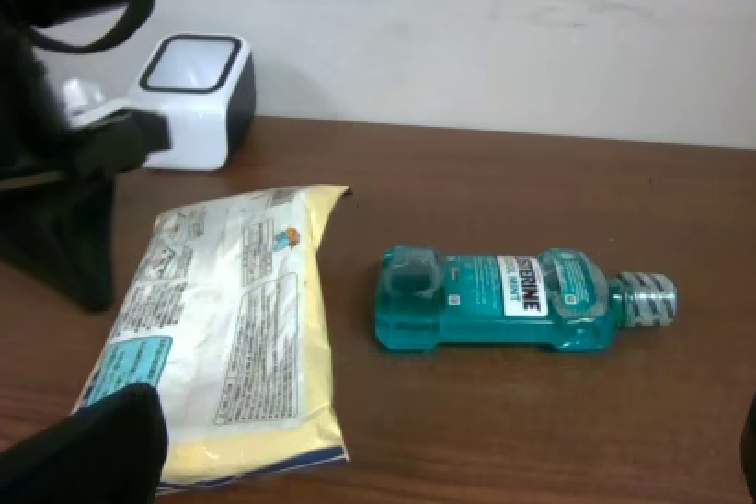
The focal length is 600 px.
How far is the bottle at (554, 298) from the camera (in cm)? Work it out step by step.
True size ≈ 17.5 cm
Endpoints: (376, 298), (675, 298)
Size in the image = 675 − 376 = 299 px
Depth = focal length × true size / size in the image = 600 × 17.5 / 299 = 35.1 cm
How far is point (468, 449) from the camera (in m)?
0.286
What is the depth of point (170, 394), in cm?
26.9
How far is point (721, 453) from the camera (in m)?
0.290
